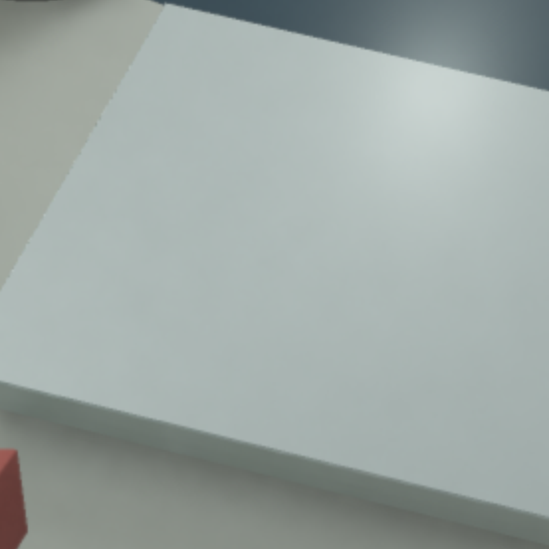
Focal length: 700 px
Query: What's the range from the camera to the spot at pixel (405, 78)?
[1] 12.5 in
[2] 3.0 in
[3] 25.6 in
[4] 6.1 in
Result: 1
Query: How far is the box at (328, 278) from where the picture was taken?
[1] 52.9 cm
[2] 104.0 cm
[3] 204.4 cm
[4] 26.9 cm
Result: 4
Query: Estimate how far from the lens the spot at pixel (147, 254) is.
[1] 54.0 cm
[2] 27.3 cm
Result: 2
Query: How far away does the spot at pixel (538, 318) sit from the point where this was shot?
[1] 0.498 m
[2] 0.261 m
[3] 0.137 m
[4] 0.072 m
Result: 2
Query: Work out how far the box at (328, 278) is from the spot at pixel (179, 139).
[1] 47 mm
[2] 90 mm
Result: 2
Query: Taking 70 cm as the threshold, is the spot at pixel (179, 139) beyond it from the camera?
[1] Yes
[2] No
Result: 2
